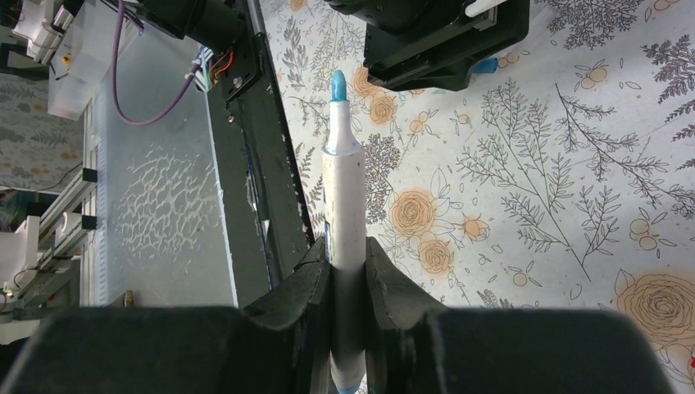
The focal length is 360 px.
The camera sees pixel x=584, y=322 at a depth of 3.3 cm.
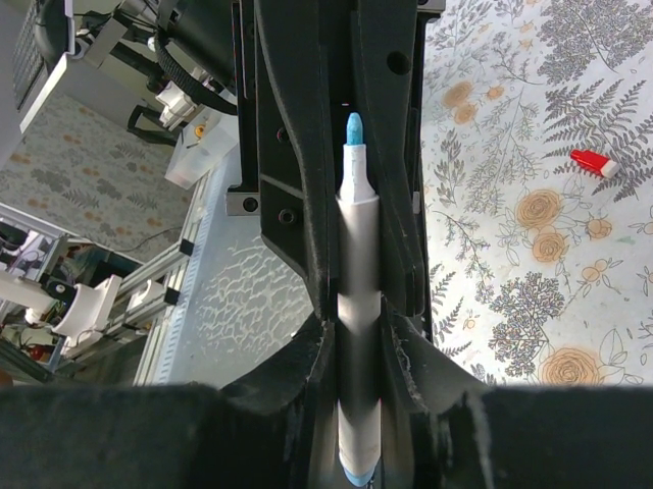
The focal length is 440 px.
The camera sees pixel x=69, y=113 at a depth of 233.1 cm.
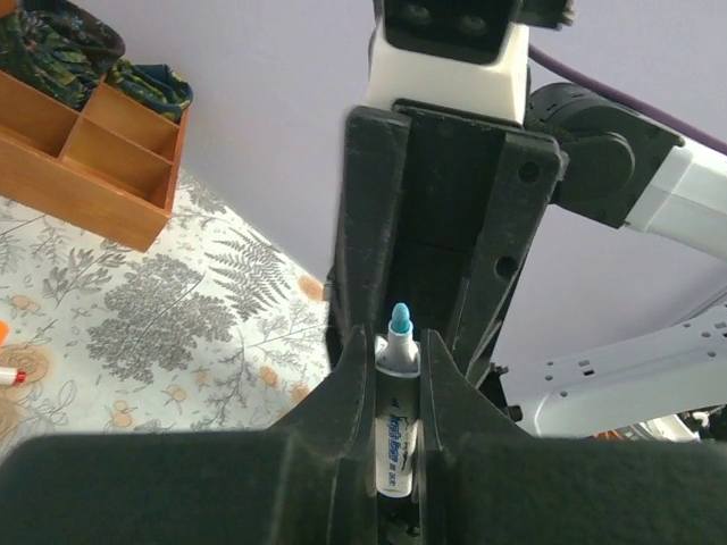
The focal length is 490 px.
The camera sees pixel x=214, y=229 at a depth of 56.3 cm.
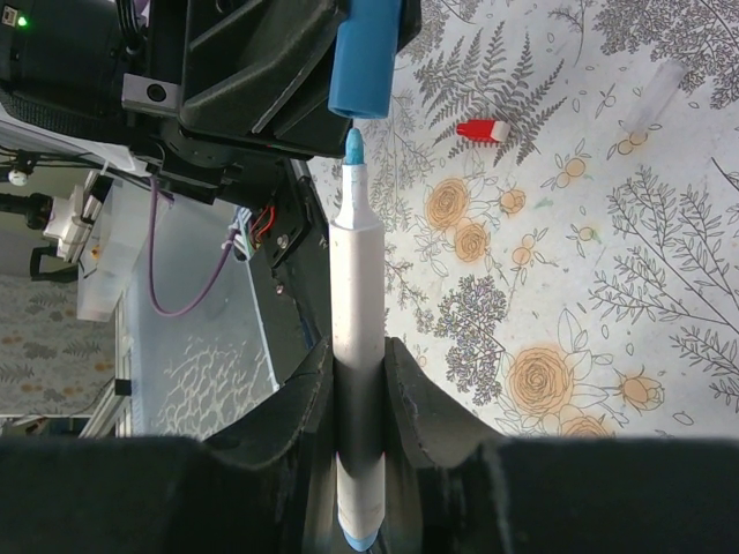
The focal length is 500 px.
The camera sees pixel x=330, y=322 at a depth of 44.4 cm.
